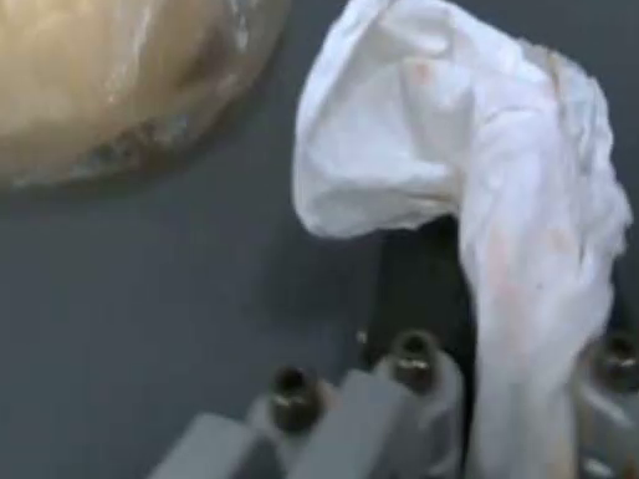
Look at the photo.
Taking depth into account, what's the distance between point (66,195) and point (142,183)? [m] Just the number. -> 0.016
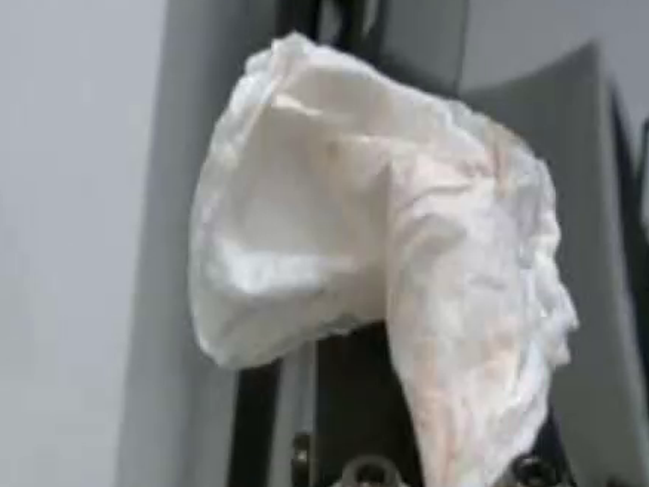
Taking depth into account, what's the distance between point (74,205) and point (80,258)? [m] Just the number. -> 0.040
